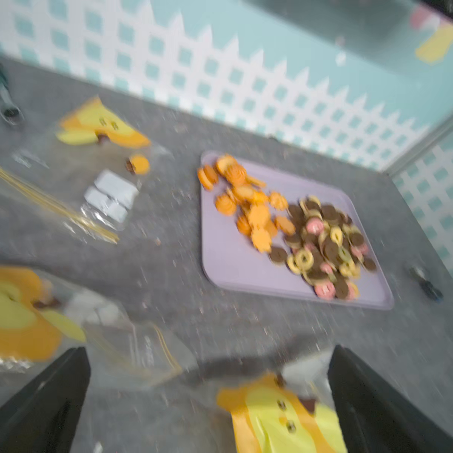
Query: Would you say the ziploc bag at column 79, row 173 is left or right of the gripper?
(A) left
(B) right
Result: A
Query: Which side would I find the lilac tray at column 238, row 268 on relative to my fingers, left or right?
(A) right
(B) left
Result: A
Query: Moving forward 10 cm along where it's aimed, does the hand stay short of the lilac tray at column 238, row 268?
(A) Yes
(B) No
Result: A
